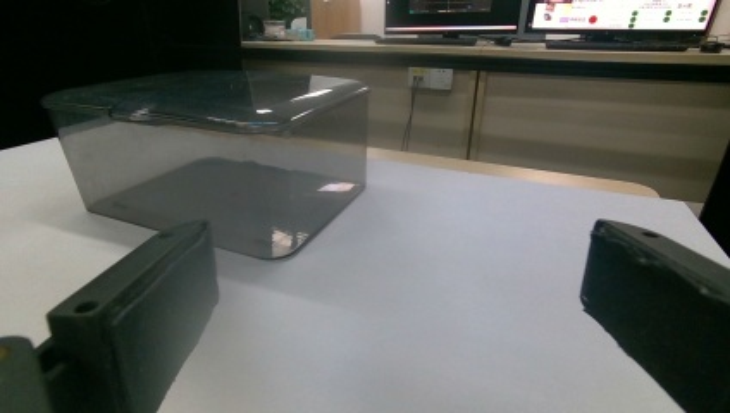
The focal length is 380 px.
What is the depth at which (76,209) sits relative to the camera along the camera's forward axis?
34.5cm

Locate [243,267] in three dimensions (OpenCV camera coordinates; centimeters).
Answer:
(-8.5, 4.3, 26.3)

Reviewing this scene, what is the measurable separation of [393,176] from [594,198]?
0.651 feet

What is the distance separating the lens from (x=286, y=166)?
0.247 meters

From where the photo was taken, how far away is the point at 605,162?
1365 mm

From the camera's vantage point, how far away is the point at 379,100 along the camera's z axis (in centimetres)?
155.6

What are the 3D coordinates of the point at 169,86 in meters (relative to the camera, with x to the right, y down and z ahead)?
(-0.167, -0.102, 0.319)

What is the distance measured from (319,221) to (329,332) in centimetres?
11.0

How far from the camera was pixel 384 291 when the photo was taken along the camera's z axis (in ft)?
0.783

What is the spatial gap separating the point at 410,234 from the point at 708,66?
1055 mm

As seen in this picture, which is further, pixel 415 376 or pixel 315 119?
pixel 315 119

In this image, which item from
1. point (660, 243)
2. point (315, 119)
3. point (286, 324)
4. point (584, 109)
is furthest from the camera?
point (584, 109)

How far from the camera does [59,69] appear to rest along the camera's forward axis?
3.967ft

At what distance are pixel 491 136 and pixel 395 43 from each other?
59.7 centimetres

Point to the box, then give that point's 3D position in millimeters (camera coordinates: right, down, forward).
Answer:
(214,162), at (-99, -29, 247)

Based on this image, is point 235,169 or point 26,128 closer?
point 235,169

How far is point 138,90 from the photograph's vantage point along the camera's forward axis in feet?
0.993

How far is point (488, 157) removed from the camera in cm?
152.2
